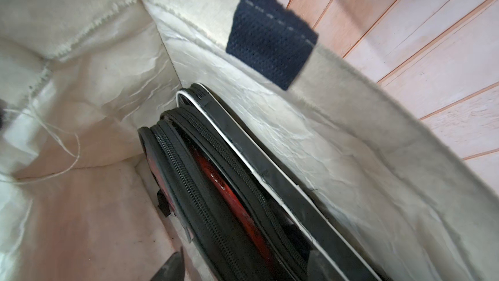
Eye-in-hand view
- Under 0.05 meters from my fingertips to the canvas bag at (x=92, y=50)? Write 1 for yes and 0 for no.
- 0
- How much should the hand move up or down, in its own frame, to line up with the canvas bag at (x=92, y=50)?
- up by 0.087 meters
